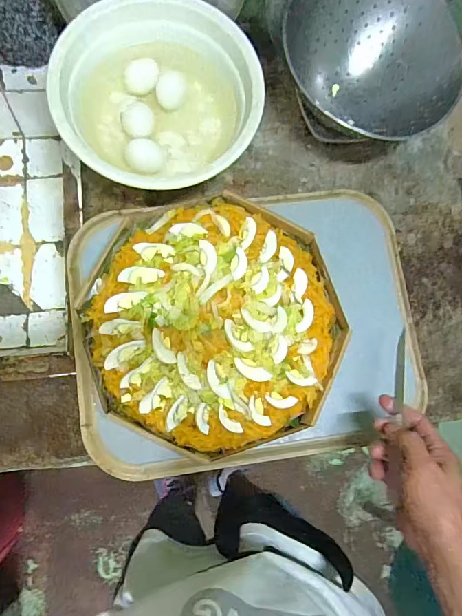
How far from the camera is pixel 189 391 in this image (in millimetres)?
451

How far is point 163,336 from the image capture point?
0.463 m

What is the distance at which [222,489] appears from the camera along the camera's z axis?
1.139 meters

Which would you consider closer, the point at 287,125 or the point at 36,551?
the point at 287,125

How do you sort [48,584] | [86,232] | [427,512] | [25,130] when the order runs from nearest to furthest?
[427,512]
[86,232]
[25,130]
[48,584]

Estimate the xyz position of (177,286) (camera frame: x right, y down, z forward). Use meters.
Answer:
(-0.064, -0.024, 0.477)

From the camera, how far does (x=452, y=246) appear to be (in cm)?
61.2

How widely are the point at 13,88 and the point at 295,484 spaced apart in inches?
47.74

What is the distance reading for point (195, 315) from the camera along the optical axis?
0.468 m

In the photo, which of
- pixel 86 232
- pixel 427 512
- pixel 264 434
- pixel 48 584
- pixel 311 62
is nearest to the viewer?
pixel 427 512

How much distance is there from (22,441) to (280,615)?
35.2cm

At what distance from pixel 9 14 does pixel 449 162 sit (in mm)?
636

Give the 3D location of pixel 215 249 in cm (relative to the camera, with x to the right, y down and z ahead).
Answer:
(-2.0, -6.9, 48.8)

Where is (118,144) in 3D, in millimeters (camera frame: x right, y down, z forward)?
(-154, -220, 550)

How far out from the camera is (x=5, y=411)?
1.583ft

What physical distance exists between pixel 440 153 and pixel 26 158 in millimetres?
646

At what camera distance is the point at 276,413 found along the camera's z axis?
472 millimetres

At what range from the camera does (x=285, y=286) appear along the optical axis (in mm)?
499

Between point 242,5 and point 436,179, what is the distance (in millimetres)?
363

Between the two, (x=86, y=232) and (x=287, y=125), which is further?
(x=287, y=125)

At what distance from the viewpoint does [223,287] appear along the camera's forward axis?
48.5 cm

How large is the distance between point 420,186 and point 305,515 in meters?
1.012

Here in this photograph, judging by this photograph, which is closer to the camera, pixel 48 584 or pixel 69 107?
pixel 69 107
